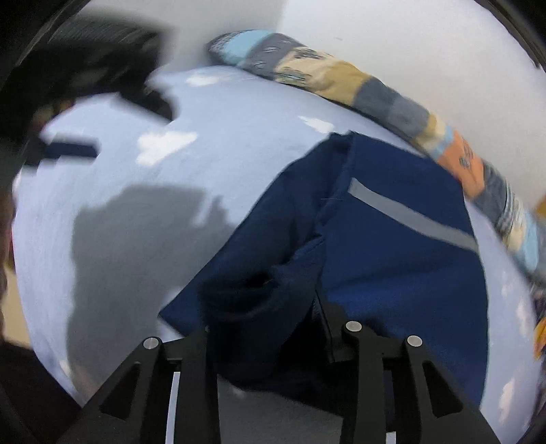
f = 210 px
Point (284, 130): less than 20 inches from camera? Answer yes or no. Yes
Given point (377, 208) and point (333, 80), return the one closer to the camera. Point (377, 208)
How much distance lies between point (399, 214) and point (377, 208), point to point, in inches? 1.1 inches
